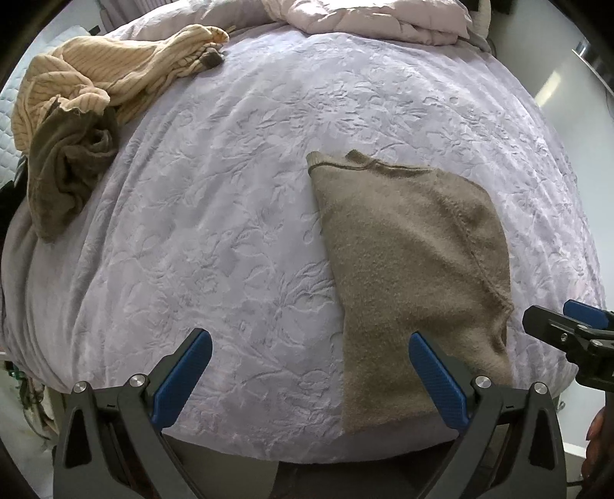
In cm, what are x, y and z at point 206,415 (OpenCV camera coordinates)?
(-11.7, 17.5, 21.0)

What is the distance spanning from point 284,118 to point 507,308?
1.280 feet

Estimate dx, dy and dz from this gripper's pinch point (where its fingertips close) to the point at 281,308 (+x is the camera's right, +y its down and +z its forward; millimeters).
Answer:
(-28, 13, 107)

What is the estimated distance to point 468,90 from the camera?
319 millimetres

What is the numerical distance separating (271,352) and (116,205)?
349 millimetres

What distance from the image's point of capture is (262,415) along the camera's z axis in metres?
0.208

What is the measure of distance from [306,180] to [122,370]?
0.359 m

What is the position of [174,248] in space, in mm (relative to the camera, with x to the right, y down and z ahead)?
(-172, -16, 269)

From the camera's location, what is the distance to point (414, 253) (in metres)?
0.203

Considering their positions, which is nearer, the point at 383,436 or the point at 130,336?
the point at 383,436

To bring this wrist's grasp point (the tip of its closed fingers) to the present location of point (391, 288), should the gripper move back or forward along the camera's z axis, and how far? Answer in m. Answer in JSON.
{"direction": "forward", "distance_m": 0.058}

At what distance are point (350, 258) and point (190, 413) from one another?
0.253 meters

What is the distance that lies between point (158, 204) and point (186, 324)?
18.3cm

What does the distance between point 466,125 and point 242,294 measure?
454 mm

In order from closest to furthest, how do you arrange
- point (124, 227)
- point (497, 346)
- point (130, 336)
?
point (497, 346) < point (130, 336) < point (124, 227)

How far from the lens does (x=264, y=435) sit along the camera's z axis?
0.204 m

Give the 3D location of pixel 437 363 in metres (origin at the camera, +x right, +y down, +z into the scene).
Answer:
(0.052, 0.041, 0.078)

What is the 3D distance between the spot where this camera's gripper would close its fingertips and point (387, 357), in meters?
0.090

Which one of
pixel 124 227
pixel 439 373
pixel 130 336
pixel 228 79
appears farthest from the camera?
pixel 228 79

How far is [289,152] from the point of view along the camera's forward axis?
296mm

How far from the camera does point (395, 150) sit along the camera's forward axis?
11.31 inches

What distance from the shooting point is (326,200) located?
233mm

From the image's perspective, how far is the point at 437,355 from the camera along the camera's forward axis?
0.270 feet

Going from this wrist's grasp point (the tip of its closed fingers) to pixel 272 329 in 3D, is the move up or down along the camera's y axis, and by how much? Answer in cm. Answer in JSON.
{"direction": "down", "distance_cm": 3.4}

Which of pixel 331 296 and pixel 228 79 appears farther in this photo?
pixel 228 79

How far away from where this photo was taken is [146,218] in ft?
0.938

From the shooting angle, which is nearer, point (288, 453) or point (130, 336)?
point (288, 453)
